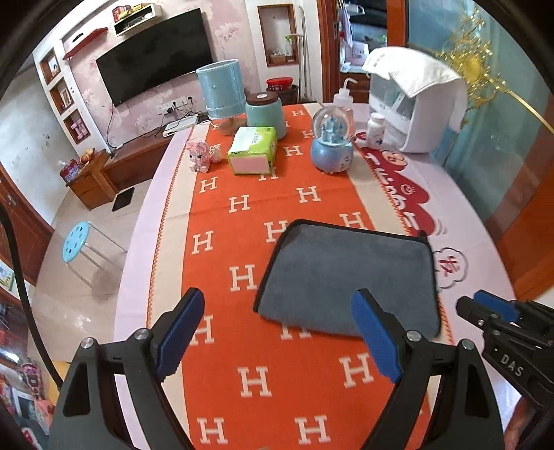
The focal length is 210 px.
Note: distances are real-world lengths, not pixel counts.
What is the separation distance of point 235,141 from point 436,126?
550mm

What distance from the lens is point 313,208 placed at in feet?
1.396

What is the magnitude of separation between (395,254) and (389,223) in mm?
79

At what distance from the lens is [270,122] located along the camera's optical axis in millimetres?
525

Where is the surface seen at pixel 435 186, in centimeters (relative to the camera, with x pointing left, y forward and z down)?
(-41.4, 43.0, -12.6)

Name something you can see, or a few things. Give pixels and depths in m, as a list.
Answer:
- green tissue pack [252, 148]: 0.462 m
- orange H-pattern cloth [242, 204]: 0.453 m
- white appliance [416, 104]: 0.360 m
- small pink toy [199, 155]: 0.509 m
- grey towel [346, 277]: 0.321 m
- snow globe [332, 145]: 0.425 m

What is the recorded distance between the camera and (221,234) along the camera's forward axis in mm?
413

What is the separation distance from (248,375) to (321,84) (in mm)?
1731

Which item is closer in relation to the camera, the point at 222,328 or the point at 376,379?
the point at 376,379

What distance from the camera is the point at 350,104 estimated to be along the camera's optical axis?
1.786ft

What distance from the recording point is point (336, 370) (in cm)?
25.1

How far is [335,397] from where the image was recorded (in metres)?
0.227

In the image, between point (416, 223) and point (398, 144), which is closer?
point (416, 223)

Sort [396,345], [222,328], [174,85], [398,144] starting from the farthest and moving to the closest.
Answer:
[174,85]
[398,144]
[222,328]
[396,345]

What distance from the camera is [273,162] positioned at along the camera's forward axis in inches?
20.26

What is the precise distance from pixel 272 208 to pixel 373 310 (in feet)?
1.187

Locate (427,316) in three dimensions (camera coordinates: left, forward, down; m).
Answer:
(-0.232, 0.248, 0.127)

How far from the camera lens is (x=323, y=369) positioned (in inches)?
10.04
